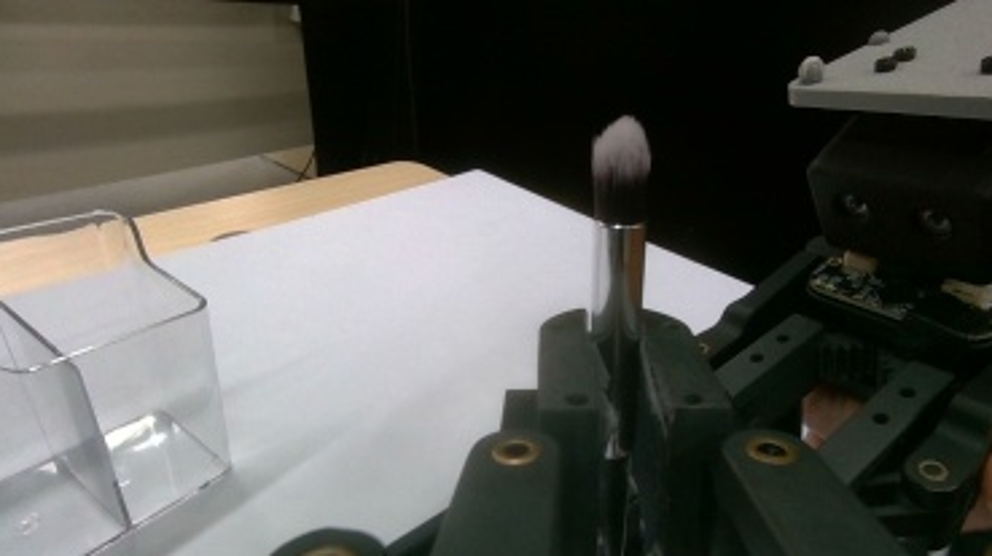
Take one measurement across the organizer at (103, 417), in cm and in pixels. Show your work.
True span ≈ 12.2 cm
Edges: (107, 213), (107, 543)
Span in pixels = 543 − 213 = 330 px
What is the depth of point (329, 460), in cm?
26.6
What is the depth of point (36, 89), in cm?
115.7
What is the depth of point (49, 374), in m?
0.170
